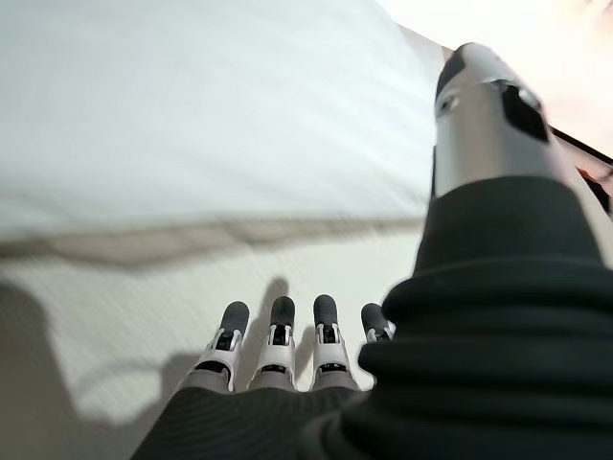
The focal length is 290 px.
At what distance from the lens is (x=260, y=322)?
0.21 meters

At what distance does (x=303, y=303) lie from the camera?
21.8 cm
